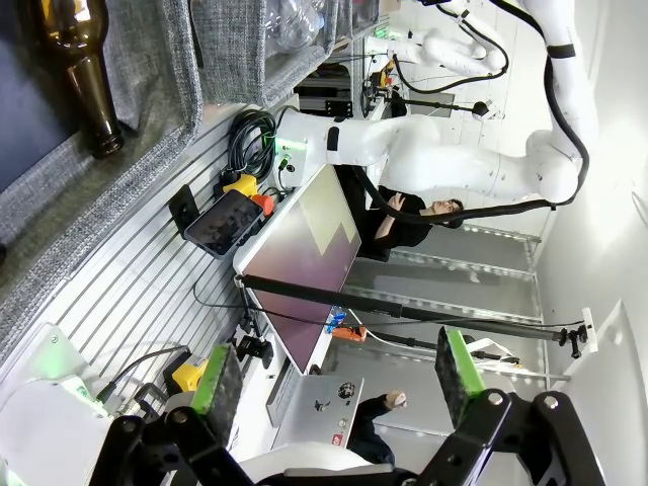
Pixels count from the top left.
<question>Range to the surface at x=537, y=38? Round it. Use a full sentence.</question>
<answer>Along the camera's viewing axis, the surface at x=537, y=38 is 243 centimeters out.</answer>
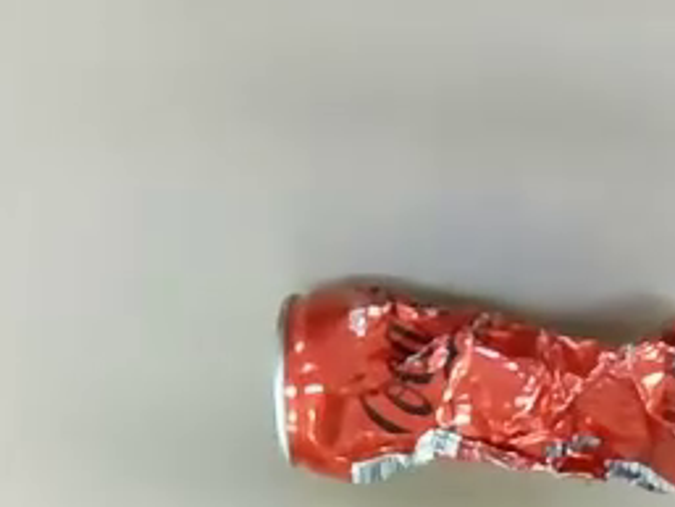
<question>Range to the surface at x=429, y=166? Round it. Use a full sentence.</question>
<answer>Along the camera's viewing axis, the surface at x=429, y=166 is 30 centimeters out.</answer>
